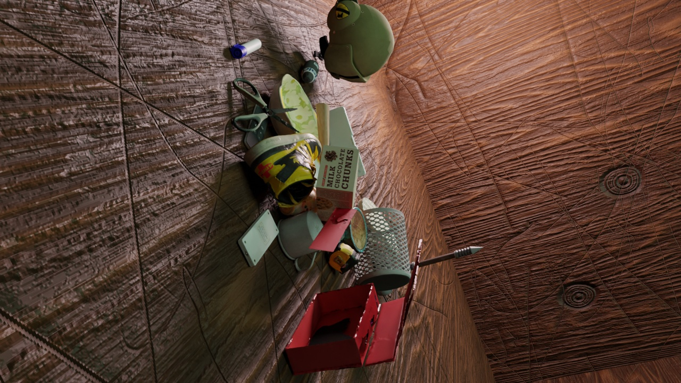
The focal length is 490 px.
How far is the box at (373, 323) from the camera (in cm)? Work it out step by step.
Opposite edges: (405, 226), (291, 372)
Physical span ≈ 32.6 cm
Apparent span = √((405 − 291)² + (372 − 226)²) = 185 px
Distance from the camera = focal length × physical span / apparent span = 490 × 32.6 / 185 = 86.3 cm
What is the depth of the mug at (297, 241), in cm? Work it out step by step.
Opposite edges: (301, 213), (300, 271)
Physical span ≈ 11.5 cm
Apparent span = √((301 − 300)² + (271 − 213)²) = 58 px
Distance from the camera = focal length × physical span / apparent span = 490 × 11.5 / 58 = 97.2 cm
